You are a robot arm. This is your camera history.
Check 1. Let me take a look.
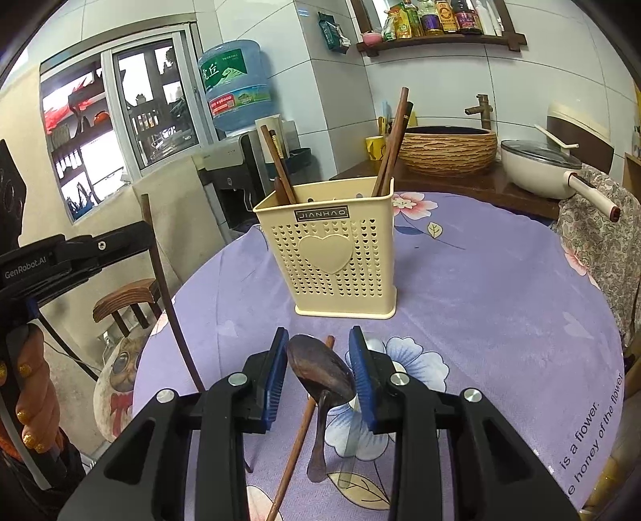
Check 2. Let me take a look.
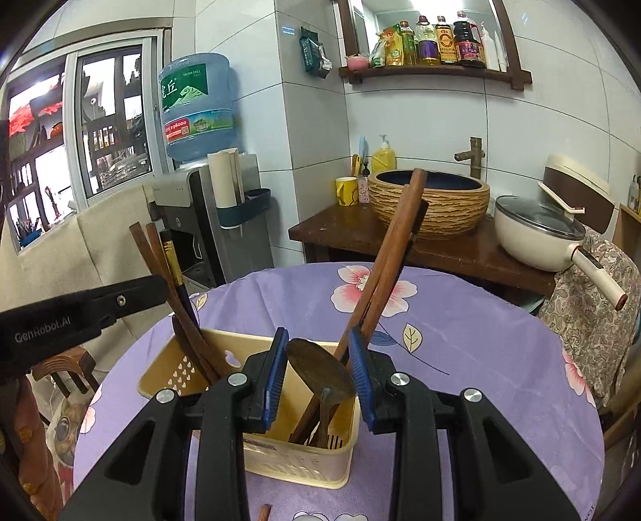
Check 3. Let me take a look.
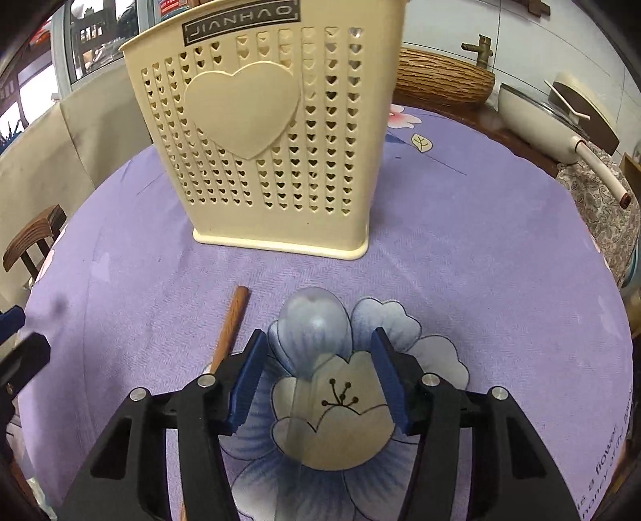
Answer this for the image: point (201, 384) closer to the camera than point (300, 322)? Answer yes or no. Yes.
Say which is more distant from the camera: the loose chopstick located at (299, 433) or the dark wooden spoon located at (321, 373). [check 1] The loose chopstick.
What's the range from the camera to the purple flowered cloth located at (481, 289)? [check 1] Around 0.279 m.
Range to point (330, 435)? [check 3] Around 0.097 m.
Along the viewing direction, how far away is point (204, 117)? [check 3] Around 0.093 m.
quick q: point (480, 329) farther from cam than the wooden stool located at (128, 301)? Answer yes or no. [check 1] No.
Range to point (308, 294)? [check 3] Around 0.145 m.
